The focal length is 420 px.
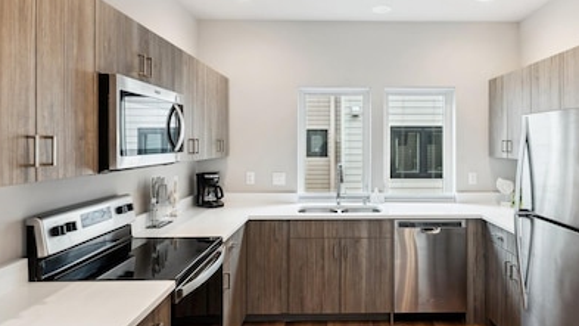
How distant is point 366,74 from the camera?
388cm

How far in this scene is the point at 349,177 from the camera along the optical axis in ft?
13.2

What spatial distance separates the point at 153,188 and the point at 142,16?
1.14 meters

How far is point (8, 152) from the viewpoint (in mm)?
1323

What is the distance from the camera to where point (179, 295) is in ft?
6.30

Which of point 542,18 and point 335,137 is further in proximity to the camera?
point 335,137

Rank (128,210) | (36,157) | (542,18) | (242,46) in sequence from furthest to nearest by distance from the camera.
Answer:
(242,46)
(542,18)
(128,210)
(36,157)

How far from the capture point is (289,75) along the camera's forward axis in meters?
3.95

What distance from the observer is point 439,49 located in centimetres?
379

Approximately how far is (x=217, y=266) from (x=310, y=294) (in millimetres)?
1147

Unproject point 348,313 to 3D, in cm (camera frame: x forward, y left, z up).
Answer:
(340, -49, -120)

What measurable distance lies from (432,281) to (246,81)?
2.39m

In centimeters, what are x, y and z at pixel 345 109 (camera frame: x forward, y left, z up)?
(402, -56, 52)

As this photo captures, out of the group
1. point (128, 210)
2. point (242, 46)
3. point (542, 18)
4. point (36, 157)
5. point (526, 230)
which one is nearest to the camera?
point (36, 157)

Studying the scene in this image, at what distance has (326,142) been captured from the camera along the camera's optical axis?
4065 mm

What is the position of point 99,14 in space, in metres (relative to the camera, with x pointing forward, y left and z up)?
(1.80, 0.77, 0.61)

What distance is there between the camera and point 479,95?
3777 millimetres

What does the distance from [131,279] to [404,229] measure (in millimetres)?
2121

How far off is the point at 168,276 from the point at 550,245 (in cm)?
175

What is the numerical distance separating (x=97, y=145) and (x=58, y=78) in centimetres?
34

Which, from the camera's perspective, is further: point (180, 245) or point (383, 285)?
point (383, 285)

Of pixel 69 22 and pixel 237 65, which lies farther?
pixel 237 65

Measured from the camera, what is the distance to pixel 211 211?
364cm
